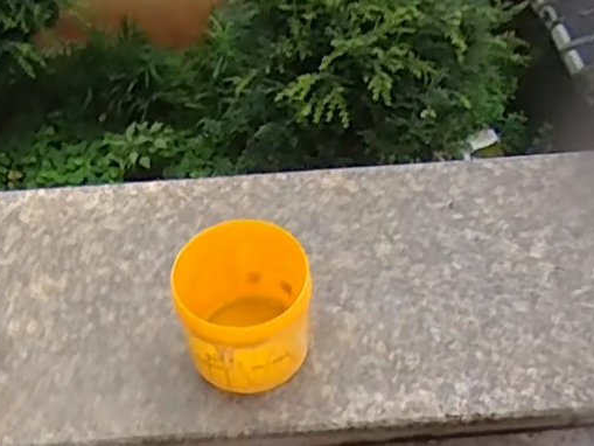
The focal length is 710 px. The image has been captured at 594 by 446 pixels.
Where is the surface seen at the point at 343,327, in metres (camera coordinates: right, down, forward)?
(0.036, 0.081, 0.553)

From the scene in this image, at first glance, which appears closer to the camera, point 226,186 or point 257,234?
point 257,234

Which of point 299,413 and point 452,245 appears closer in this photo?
point 299,413

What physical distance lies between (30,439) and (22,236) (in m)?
0.197

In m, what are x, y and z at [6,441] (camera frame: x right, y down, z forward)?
(-0.206, 0.155, 0.494)

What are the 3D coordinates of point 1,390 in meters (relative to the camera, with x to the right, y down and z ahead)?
(-0.220, 0.125, 0.520)

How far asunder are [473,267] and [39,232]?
1.233 feet

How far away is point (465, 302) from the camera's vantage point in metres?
0.565

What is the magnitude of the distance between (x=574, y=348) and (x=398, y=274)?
0.466 feet

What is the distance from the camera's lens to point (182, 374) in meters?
0.527

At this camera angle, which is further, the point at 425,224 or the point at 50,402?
the point at 425,224

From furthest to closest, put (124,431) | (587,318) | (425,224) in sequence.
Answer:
(425,224) > (587,318) > (124,431)

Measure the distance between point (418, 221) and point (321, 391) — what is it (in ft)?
0.603

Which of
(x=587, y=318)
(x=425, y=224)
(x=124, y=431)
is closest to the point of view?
(x=124, y=431)

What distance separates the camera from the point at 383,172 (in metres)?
0.660

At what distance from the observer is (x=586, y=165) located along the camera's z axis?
2.131ft

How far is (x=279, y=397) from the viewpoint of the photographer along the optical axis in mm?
517

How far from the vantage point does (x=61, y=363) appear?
0.536m

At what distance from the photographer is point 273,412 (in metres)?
0.508

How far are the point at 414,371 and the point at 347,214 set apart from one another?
164 mm

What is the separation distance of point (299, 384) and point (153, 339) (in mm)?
121

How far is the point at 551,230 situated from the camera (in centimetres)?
61.0

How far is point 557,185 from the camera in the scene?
2.094ft
